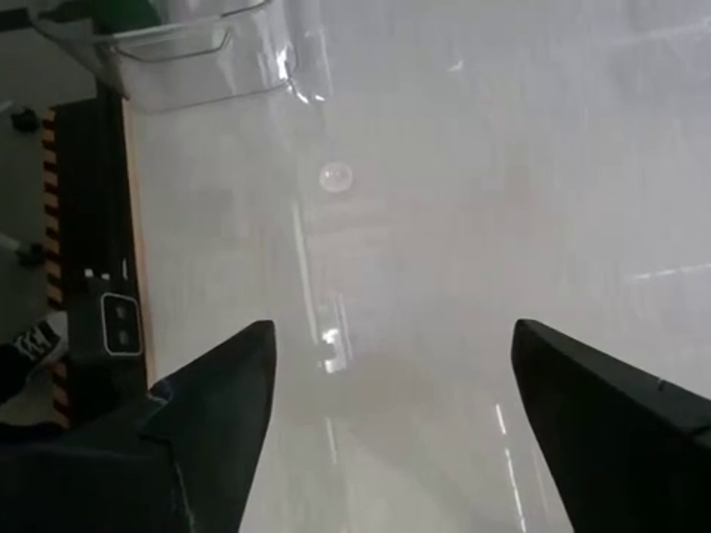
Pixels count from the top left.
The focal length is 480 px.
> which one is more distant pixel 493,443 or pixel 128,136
pixel 128,136
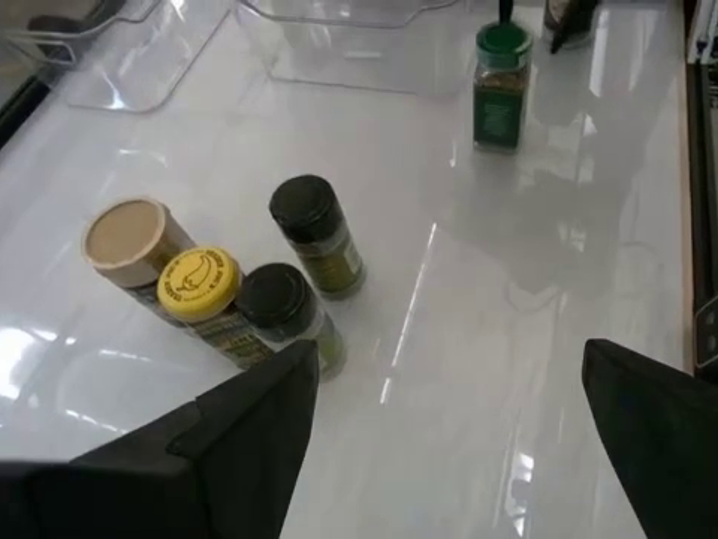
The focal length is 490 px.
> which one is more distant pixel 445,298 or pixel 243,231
pixel 243,231
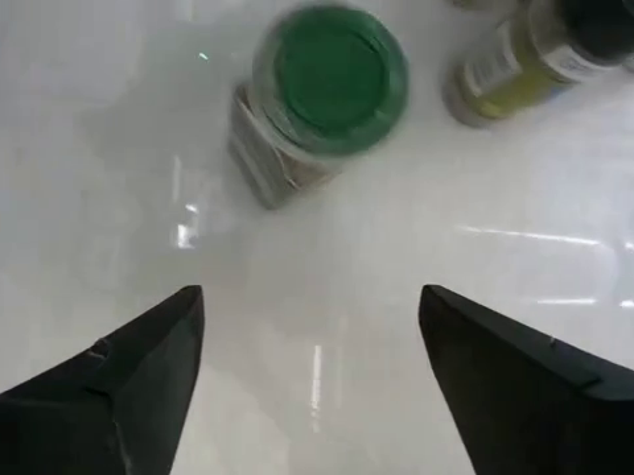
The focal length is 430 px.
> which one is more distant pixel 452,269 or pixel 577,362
pixel 452,269
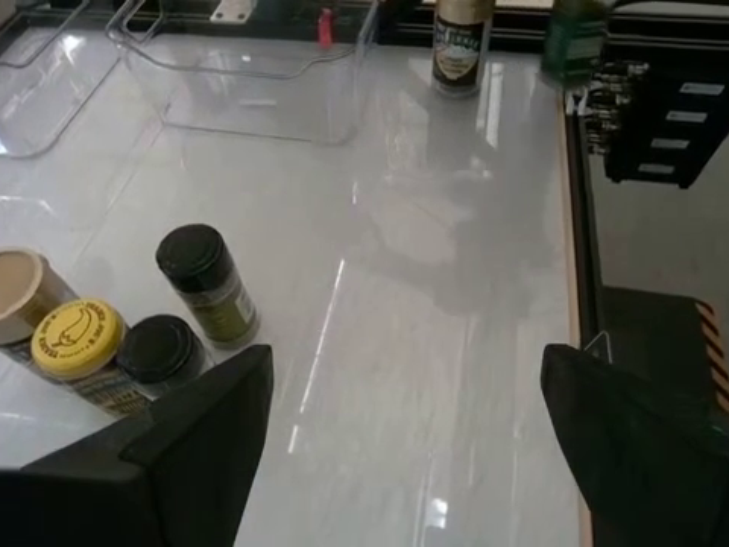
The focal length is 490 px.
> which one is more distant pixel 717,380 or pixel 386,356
pixel 717,380
